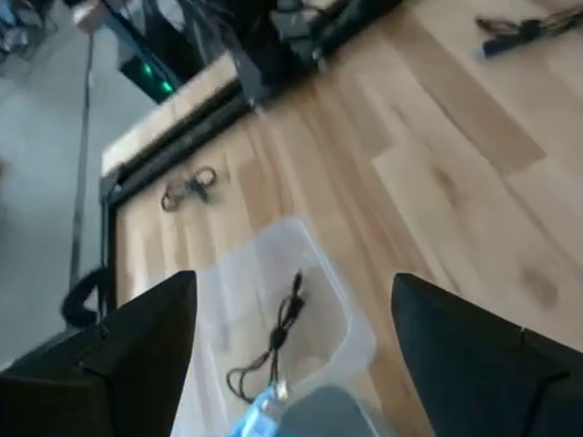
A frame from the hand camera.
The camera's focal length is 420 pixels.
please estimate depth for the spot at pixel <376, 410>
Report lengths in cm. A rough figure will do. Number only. 36
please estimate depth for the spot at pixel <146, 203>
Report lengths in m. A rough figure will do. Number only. 0.67
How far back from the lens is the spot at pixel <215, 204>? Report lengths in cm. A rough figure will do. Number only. 59
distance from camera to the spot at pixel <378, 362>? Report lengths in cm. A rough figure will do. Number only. 38
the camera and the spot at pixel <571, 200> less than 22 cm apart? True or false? false
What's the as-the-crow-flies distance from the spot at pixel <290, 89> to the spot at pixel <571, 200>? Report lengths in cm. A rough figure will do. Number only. 38
